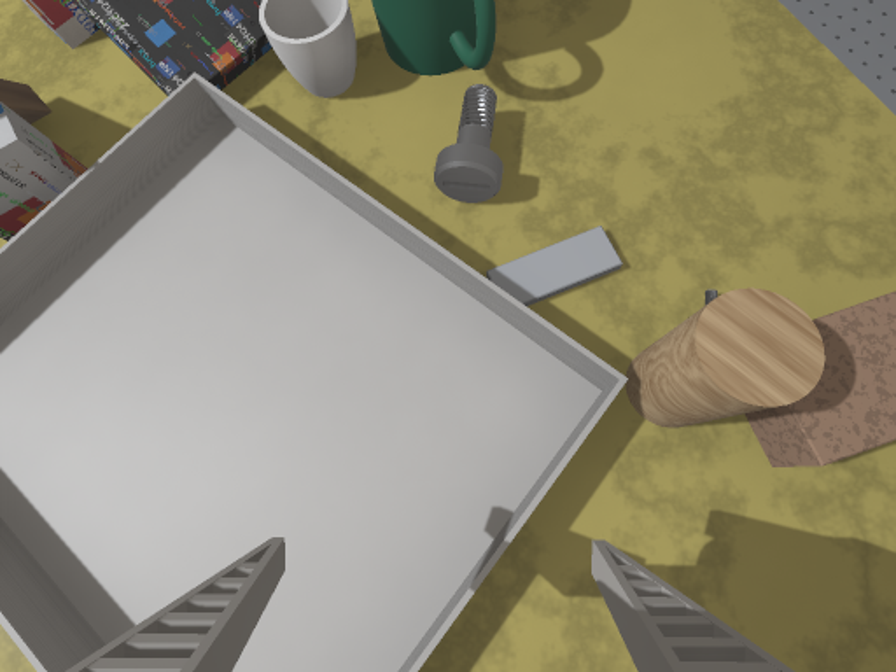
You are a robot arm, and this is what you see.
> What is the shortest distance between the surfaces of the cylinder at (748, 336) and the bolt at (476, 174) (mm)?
116 millimeters.
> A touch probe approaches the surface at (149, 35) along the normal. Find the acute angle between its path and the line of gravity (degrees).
31 degrees.
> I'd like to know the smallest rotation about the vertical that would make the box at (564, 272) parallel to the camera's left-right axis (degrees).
22 degrees.
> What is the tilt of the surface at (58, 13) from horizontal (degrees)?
90 degrees.
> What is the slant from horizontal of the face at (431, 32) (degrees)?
87 degrees.
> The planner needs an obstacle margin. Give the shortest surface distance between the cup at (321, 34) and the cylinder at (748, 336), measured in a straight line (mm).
239 millimeters.
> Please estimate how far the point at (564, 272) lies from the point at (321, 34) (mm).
189 millimeters.
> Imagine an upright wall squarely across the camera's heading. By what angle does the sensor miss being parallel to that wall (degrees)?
73 degrees.
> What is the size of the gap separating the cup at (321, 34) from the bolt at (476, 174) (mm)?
75 millimeters.
